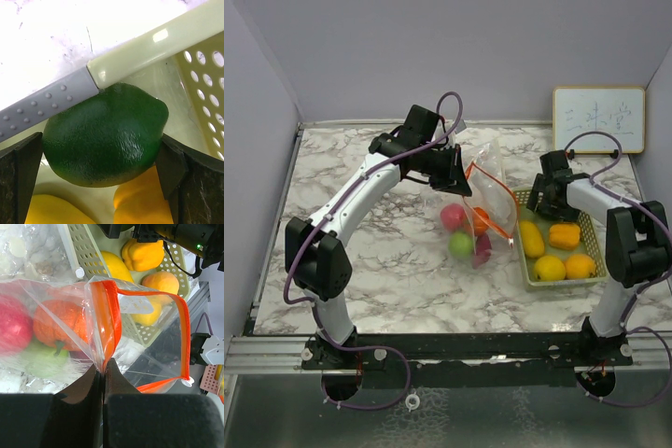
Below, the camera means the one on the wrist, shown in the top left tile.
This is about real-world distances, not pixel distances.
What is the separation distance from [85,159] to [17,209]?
0.158 feet

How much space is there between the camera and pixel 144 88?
5.92 inches

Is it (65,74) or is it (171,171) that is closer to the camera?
(171,171)

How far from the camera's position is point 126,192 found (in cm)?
14.7

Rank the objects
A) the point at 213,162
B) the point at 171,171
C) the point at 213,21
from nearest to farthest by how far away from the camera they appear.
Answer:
the point at 213,21 < the point at 213,162 < the point at 171,171

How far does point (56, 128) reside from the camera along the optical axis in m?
0.11

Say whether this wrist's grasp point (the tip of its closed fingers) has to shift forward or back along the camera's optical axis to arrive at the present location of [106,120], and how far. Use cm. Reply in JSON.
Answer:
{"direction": "back", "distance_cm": 4.9}

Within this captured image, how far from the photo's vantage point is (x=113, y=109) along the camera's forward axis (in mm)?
101

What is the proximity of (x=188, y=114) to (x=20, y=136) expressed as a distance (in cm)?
14.8

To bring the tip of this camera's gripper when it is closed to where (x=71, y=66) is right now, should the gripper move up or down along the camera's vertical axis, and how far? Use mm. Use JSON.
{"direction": "up", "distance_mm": 55}

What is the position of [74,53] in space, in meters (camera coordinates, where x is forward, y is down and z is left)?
(0.141, -0.045, 0.029)

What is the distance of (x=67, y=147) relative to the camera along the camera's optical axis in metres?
0.10

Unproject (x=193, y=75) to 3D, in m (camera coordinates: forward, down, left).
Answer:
(0.131, -0.026, -0.058)

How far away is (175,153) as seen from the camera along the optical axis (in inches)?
4.02

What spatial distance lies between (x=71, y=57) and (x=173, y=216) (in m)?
0.13

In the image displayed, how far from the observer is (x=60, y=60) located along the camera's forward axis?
0.14m

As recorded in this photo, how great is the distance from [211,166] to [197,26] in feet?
0.18

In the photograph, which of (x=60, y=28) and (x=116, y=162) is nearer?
(x=116, y=162)

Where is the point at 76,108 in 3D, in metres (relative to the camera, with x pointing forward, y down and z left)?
(0.105, -0.002, 0.020)

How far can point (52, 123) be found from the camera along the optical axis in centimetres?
11.1

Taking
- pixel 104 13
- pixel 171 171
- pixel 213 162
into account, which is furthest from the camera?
pixel 104 13

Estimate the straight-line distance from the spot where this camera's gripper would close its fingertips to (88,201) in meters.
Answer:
0.08

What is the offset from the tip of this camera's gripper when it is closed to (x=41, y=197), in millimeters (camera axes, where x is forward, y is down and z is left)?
(15, 59, 53)

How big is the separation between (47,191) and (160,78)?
0.15 m

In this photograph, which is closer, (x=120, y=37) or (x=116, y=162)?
(x=116, y=162)

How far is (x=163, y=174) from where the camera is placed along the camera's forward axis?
124 mm

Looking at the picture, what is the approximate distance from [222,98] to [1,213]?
0.14 meters
